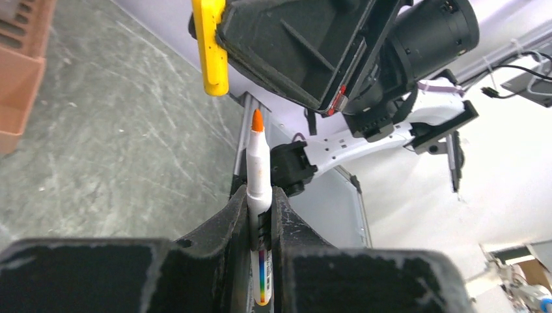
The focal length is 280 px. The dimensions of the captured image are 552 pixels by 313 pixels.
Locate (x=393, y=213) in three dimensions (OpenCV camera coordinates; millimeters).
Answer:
(633, 295, 1500)

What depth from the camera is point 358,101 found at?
0.837ft

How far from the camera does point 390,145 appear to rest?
495 mm

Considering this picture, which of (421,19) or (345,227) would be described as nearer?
(421,19)

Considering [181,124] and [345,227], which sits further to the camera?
[345,227]

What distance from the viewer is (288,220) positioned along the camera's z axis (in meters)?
0.095

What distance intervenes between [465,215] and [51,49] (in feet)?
6.194

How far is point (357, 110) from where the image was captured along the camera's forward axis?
27.8 cm

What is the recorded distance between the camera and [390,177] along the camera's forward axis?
1.258 metres

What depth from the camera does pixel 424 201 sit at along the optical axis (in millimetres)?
1435

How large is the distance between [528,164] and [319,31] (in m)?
1.560

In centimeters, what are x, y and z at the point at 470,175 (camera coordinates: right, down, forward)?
(90.2, 8.0, 128.8)

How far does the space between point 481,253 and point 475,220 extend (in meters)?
0.574

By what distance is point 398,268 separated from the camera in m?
0.033

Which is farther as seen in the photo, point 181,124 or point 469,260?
point 469,260

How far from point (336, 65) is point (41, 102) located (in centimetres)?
38.2

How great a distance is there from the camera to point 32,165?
31.4cm

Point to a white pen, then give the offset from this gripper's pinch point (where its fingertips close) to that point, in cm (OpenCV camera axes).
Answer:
(257,156), offset (0.0, -1.8, -5.1)
